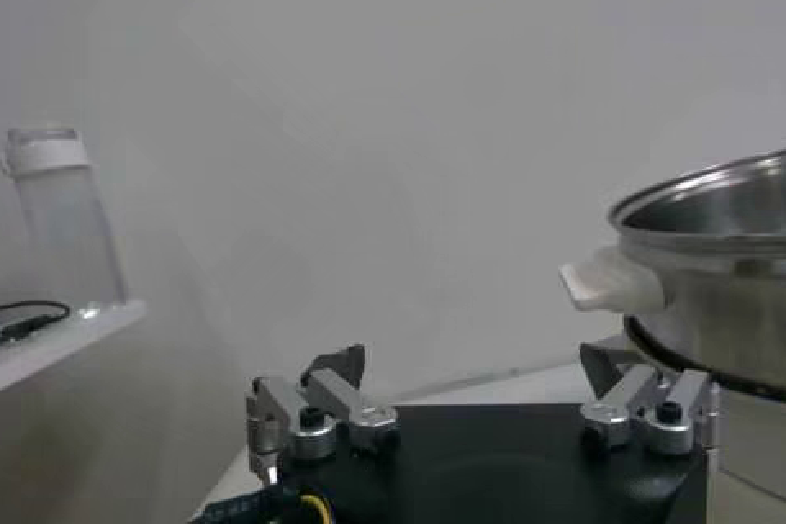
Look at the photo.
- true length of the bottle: 199 mm
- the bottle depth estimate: 552 mm
